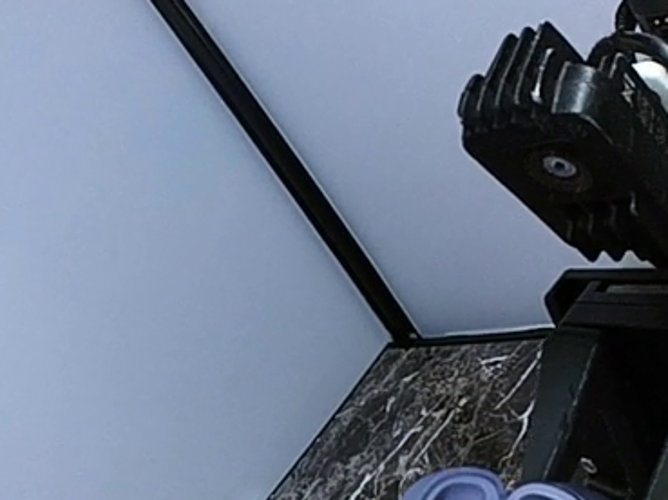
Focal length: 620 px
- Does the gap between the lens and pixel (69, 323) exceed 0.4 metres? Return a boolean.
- true
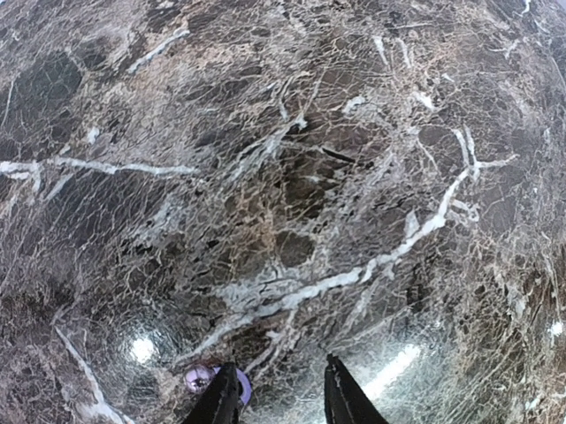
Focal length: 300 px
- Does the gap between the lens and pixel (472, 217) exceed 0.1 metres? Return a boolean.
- true
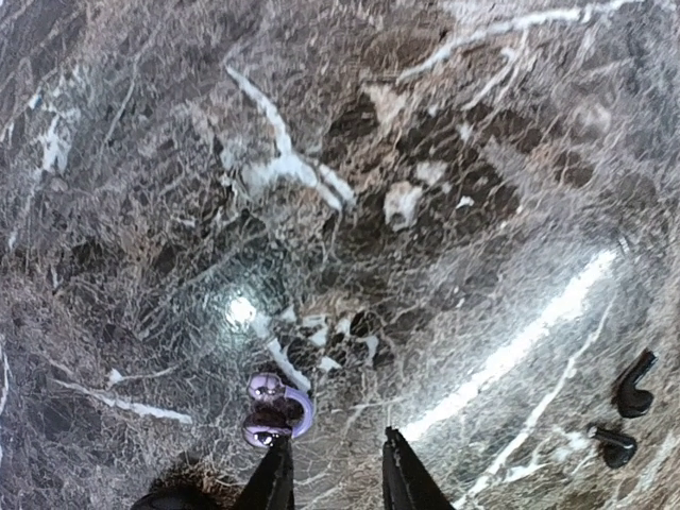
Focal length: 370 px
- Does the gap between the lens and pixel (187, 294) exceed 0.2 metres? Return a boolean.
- false
